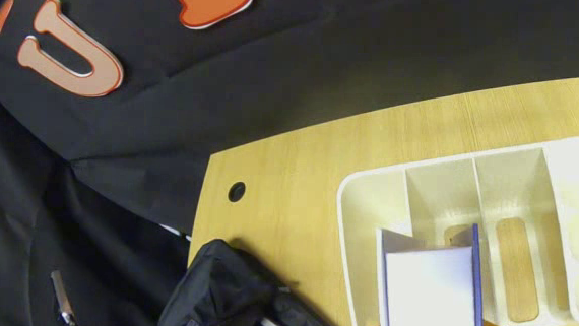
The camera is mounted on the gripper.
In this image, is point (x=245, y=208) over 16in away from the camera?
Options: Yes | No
Yes

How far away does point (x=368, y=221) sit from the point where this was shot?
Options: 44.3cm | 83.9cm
44.3cm

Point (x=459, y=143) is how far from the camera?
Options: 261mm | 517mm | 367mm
517mm

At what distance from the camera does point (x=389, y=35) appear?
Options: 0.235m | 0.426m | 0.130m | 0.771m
0.426m

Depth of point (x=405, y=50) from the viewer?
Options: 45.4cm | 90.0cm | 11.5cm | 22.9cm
45.4cm

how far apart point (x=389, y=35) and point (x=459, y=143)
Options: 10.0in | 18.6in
10.0in

